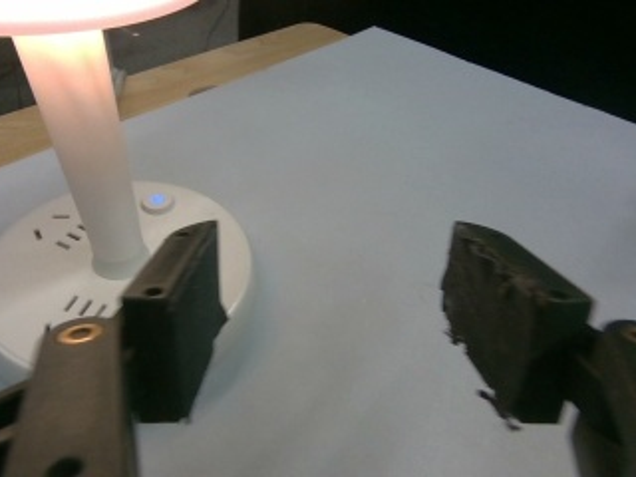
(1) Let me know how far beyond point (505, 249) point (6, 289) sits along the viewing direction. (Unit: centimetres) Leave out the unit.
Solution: 7.7
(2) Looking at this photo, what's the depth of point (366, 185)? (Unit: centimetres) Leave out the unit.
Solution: 29.9
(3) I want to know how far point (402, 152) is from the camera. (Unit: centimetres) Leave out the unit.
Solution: 33.5
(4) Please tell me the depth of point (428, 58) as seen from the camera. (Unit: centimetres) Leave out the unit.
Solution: 47.8
